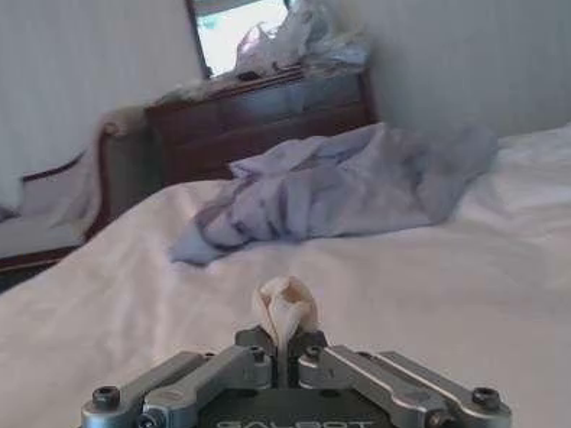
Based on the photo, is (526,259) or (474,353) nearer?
(474,353)

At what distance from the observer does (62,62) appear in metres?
3.451

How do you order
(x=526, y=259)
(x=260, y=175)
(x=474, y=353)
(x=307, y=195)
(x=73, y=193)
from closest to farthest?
(x=474, y=353)
(x=526, y=259)
(x=307, y=195)
(x=260, y=175)
(x=73, y=193)

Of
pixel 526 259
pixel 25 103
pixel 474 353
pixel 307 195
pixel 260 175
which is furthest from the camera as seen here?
pixel 25 103

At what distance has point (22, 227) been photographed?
3.168 meters

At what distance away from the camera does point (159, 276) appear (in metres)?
0.777

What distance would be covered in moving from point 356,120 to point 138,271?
2.088 m

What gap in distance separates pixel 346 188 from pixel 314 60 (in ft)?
6.680

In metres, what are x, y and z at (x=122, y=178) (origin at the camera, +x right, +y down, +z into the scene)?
(-0.854, -0.187, 2.912)

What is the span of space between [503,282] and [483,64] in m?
2.824

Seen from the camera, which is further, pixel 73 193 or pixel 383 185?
pixel 73 193

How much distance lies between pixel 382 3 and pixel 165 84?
4.361ft

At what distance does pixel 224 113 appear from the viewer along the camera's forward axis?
9.444 ft

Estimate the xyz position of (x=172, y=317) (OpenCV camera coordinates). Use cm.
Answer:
(-12.3, 11.2, 61.2)

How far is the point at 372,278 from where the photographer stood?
0.598 m

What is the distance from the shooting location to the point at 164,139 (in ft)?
9.727

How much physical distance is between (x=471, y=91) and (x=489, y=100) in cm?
10.3

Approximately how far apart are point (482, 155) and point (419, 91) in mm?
2180

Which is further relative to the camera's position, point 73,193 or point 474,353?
point 73,193

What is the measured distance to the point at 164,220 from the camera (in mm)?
1149

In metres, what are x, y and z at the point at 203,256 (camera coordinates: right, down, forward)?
(-0.117, 0.060, 0.797)

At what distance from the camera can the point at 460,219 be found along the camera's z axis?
30.69 inches

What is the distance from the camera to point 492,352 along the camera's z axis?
1.359 ft
